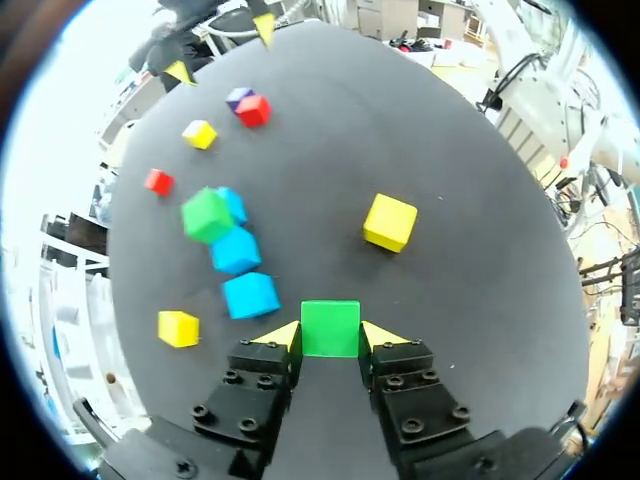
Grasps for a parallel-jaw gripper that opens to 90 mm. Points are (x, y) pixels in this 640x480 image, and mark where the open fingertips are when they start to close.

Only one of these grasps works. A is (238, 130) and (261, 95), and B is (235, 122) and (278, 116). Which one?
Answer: B

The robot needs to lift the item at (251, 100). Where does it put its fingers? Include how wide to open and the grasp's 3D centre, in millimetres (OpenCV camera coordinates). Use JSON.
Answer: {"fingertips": [[244, 136], [266, 98]], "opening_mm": 77, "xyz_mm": [-97, -171, 229]}

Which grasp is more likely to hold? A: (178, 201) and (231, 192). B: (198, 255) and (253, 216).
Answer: B

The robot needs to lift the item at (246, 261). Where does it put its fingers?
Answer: [[195, 246], [250, 212]]

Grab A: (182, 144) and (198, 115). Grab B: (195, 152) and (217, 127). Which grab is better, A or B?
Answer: B

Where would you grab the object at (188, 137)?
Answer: [[186, 154], [221, 123]]

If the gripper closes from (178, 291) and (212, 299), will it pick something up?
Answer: No

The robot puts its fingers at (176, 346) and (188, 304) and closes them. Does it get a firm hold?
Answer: Yes

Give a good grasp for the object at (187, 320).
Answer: [[179, 303], [190, 352]]

